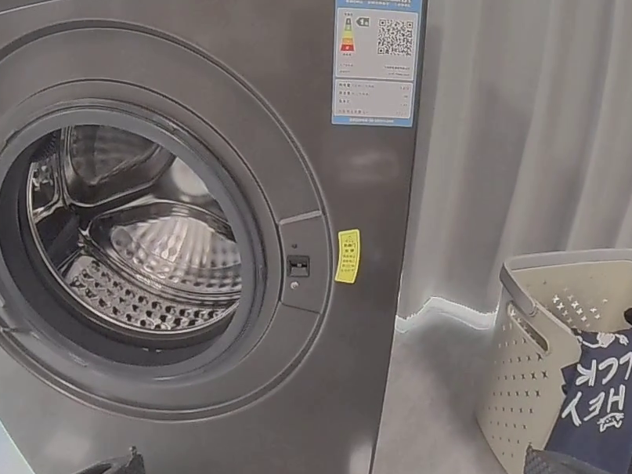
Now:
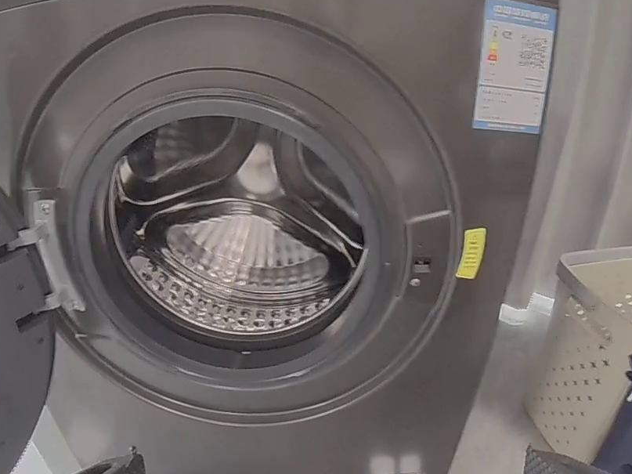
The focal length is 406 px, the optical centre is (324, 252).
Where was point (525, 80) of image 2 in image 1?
[389, 69]
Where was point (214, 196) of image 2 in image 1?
[149, 198]
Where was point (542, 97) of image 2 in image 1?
[412, 87]
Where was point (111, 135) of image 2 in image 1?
[5, 146]
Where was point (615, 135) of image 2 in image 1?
[583, 133]
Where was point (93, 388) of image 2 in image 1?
[20, 381]
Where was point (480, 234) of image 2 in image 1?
[354, 236]
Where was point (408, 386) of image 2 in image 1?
[306, 391]
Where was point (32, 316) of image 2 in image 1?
out of view
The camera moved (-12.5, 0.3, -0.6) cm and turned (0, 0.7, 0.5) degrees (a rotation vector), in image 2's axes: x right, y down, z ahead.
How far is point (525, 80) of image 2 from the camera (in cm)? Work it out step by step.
Match in image 1: (389, 69)
Lens distortion: too large to triangulate
Estimated depth ≈ 31.0 cm
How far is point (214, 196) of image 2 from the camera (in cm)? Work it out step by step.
Match in image 1: (149, 198)
Lens distortion: too large to triangulate
Estimated depth ≈ 67.1 cm
